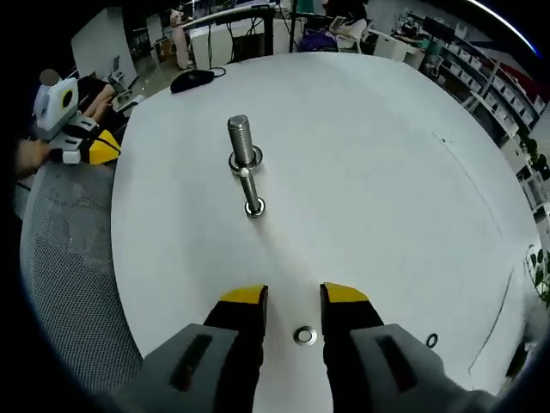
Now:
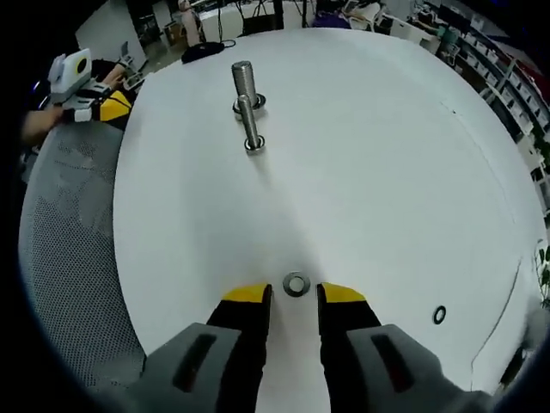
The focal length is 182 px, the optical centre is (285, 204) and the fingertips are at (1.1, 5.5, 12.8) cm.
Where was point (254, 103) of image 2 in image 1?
[252, 160]
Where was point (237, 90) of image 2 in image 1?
[233, 146]
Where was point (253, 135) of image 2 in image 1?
[253, 199]
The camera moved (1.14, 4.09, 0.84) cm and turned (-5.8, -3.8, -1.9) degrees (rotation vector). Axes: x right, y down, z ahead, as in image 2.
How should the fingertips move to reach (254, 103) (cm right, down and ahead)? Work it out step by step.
Same point in image 1: (252, 160)
Lens distortion: too large to triangulate
Depth by eye ≈ 16.9 cm
Right of the camera ≈ -3.3 cm
Down from the camera ≈ -10.7 cm
Offset = (right, down, depth) - fingertips = (-3.3, -10.7, 16.9) - (1.1, 5.5, 12.8) = (-4.4, -16.2, 4.1) cm
Between the fingers? no
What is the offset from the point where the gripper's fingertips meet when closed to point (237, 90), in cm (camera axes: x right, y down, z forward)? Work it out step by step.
Same point in image 1: (233, 146)
Lens distortion: too large to triangulate
Depth by eye ≈ 15.3 cm
Right of the camera ≈ -4.9 cm
Down from the camera ≈ -11.5 cm
Offset = (right, down, depth) - fingertips = (-4.9, -11.5, 15.3) - (1.1, 5.5, 12.8) = (-6.0, -17.0, 2.5) cm
Between the fingers? no
